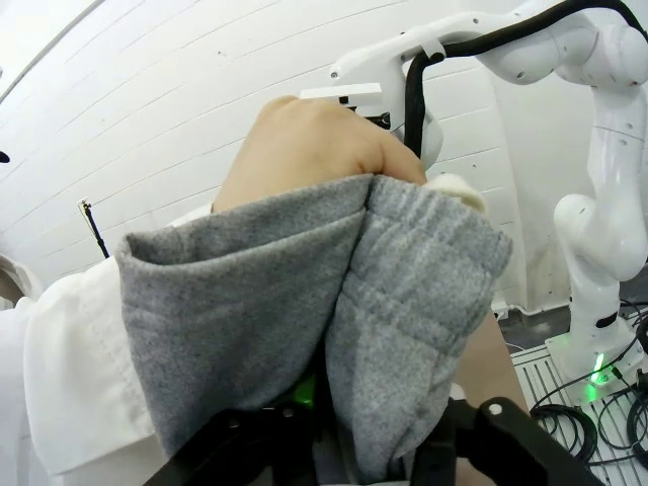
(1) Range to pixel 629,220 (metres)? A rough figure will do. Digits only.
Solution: 0.5
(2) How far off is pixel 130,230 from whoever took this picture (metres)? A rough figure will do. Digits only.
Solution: 2.0
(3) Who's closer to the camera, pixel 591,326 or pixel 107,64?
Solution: pixel 591,326
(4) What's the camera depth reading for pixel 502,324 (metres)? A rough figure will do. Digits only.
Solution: 1.7
